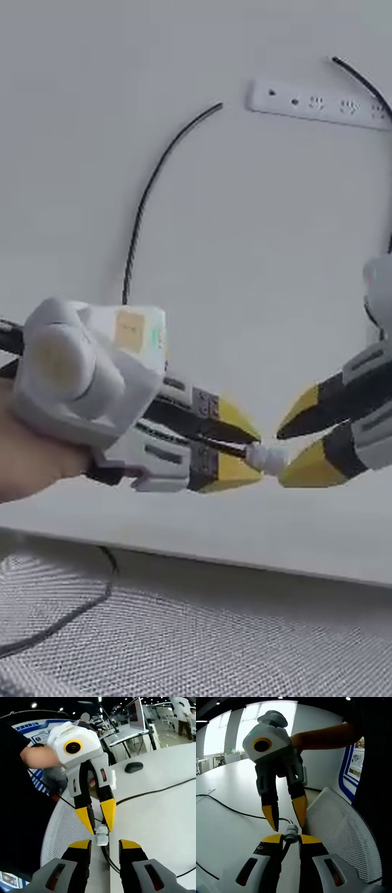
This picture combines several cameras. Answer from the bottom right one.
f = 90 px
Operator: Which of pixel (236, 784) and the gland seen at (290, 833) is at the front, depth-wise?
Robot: The gland seen at (290, 833).
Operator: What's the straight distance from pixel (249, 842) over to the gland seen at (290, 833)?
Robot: 18.6 centimetres.
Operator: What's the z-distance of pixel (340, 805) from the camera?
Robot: 24.9 centimetres.
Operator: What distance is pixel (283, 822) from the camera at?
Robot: 32.2 centimetres.
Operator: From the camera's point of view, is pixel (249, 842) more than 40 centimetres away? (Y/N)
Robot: N.
